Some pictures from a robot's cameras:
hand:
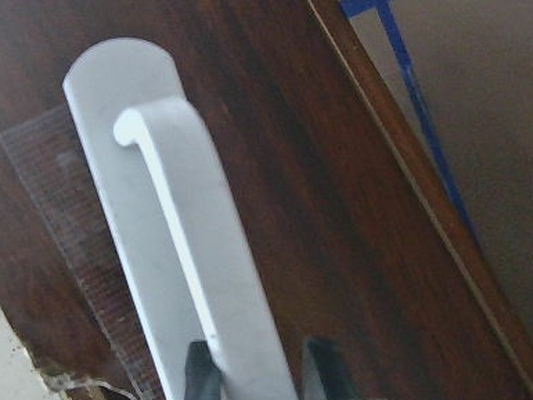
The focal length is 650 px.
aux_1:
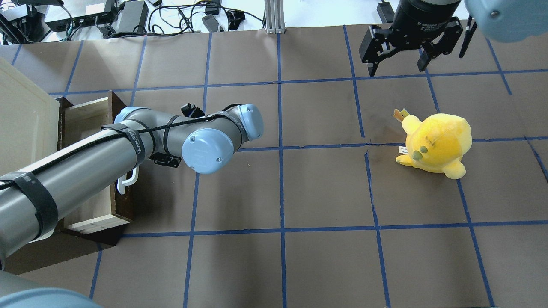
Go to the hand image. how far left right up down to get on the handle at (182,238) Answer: 1.9 centimeters left, 3.6 centimeters up
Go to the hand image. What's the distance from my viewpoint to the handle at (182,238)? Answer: 13.9 centimeters
